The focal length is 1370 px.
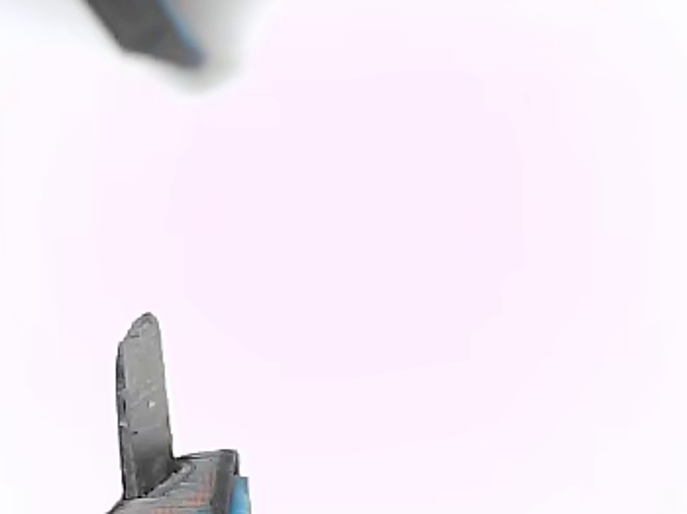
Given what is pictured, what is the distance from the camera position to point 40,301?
0.393 metres

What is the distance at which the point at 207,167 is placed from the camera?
1.286 ft

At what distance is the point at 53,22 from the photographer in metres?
0.423

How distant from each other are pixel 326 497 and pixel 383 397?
0.031 meters

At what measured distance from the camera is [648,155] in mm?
358

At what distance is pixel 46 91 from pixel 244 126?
7.0cm

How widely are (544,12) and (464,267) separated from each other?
79 mm

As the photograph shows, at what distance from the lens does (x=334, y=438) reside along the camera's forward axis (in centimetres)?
35.7

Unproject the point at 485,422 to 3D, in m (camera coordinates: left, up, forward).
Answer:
(-0.037, -0.043, 0.347)

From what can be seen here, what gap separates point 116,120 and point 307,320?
0.297 ft

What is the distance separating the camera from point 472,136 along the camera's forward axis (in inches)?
14.70

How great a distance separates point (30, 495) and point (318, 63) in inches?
5.94

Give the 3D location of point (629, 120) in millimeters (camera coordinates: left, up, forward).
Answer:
(-78, 37, 362)

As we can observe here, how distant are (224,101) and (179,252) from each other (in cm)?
4.8

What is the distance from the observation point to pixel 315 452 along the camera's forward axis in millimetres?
357

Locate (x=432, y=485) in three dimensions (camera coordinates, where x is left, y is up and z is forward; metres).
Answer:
(-0.023, -0.059, 0.346)

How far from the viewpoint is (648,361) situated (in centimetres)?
34.1

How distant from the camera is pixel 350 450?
0.355m
